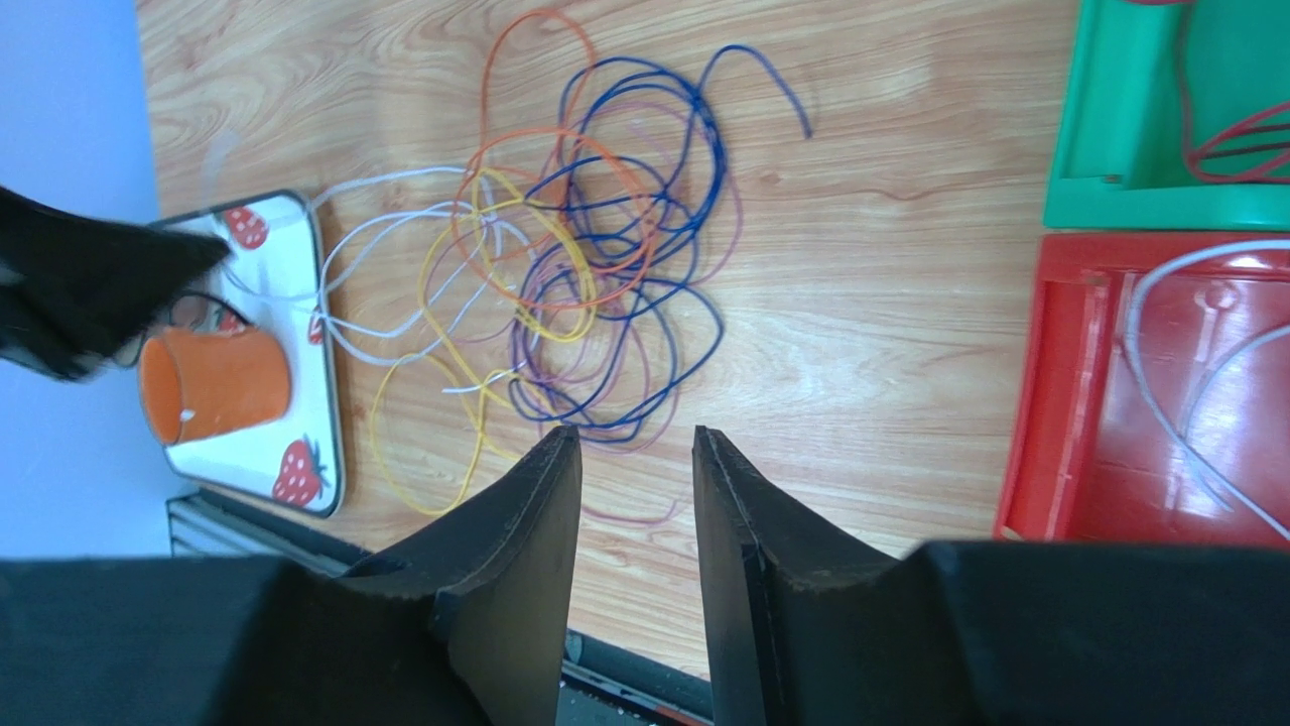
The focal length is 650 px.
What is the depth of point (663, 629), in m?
0.364
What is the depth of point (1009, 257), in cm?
24.6
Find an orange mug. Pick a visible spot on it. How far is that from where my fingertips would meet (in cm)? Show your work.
Where the fingertips would meet: pixel (633, 435), depth ≈ 14.9 cm
Orange mug: pixel (213, 374), depth ≈ 50.6 cm
Ahead = object depth - fingertip depth = 50.6 - 14.9 = 35.7 cm
Right of the fingertips ≈ -33.2 cm
Down from the fingertips ≈ -0.6 cm
Distance = sqrt(ahead^2 + right^2 + down^2) = sqrt(35.7^2 + (-33.2)^2 + (-0.6)^2) = 48.8 cm
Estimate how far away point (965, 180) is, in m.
0.252
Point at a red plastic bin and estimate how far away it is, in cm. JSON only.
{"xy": [1100, 487], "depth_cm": 23.6}
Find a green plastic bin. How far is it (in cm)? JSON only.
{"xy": [1122, 185], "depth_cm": 18.7}
